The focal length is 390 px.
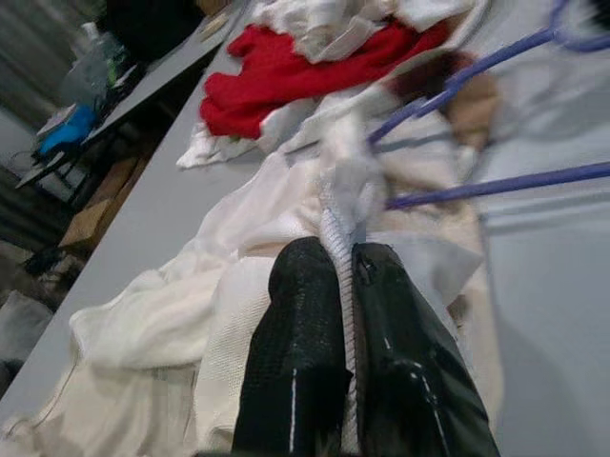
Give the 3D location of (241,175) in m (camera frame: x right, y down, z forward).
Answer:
(-0.081, -0.066, 0.473)

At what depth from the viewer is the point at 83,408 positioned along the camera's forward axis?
360mm

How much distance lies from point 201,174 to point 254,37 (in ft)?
1.023

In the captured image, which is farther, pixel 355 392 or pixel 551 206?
pixel 551 206

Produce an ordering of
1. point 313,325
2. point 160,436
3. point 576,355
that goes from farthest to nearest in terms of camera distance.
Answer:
point 160,436
point 576,355
point 313,325

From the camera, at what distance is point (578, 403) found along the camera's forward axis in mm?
160

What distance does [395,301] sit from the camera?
0.219 feet

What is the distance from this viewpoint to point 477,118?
0.267m

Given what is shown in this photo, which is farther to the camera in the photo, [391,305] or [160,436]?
[160,436]

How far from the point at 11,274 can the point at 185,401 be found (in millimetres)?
1102

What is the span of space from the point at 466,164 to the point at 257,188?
22.5 cm

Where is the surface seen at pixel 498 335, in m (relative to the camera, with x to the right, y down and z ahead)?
(0.095, 0.053, 0.192)

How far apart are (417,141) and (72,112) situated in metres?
1.476

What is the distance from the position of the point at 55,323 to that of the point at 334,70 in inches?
20.96

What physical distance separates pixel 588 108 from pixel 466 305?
148 millimetres

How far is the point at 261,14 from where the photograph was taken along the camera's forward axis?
2.218 feet

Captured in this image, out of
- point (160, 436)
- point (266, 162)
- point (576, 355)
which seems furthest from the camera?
point (266, 162)

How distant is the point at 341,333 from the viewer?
0.066 meters

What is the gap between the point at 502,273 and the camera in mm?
208

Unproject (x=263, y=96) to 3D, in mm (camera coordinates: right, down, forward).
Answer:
(-49, -148, 429)

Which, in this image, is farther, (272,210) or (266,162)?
(266,162)

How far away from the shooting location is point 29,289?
110.5 cm

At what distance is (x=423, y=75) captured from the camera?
278 mm
